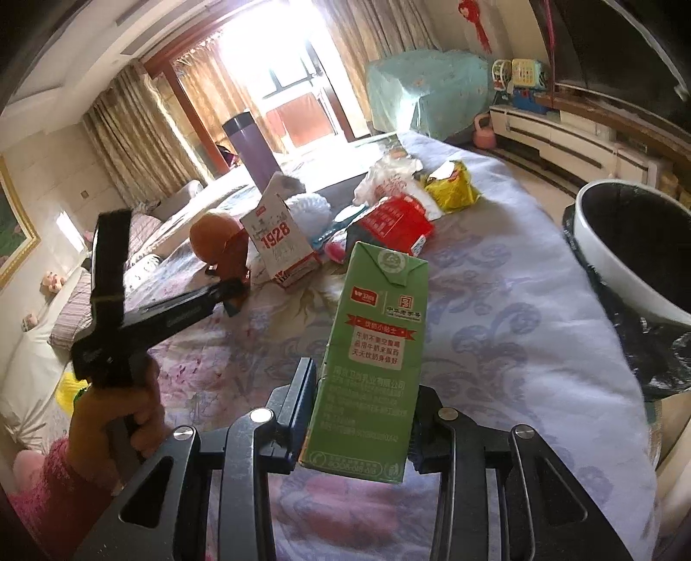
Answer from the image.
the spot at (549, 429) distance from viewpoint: 9.0 cm
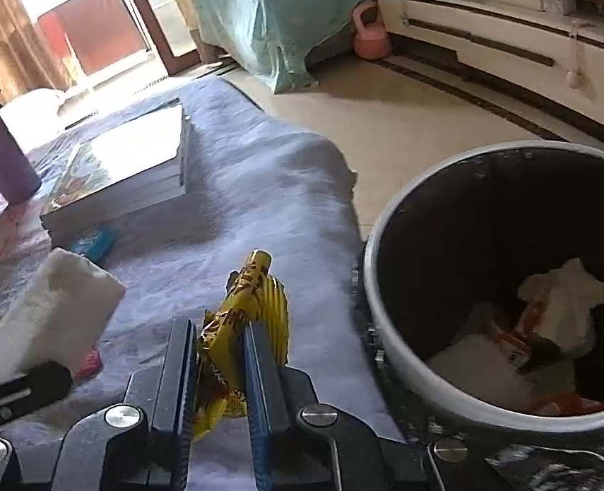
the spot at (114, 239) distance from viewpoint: 36.1 cm
